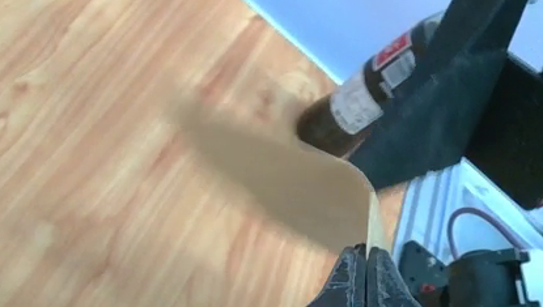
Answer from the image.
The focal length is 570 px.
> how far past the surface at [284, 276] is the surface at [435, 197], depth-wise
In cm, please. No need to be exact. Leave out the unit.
18
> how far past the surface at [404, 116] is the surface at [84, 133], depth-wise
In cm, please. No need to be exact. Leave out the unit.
28
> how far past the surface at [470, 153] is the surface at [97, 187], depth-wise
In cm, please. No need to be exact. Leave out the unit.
23
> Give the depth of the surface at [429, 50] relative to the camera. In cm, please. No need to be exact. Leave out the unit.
19
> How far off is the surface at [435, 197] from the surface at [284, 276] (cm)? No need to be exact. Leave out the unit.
27
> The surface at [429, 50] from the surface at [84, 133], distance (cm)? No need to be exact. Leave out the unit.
34
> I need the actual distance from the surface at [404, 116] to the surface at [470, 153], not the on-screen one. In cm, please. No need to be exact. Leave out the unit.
5
